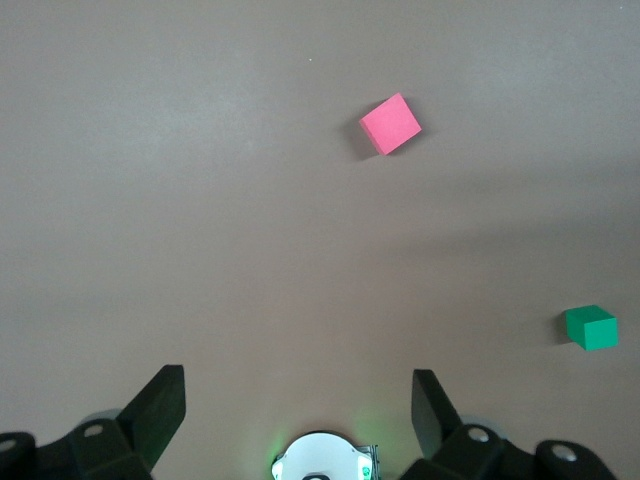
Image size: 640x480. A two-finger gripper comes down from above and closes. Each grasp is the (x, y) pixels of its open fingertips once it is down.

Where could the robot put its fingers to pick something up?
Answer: [[364, 142], [412, 108]]

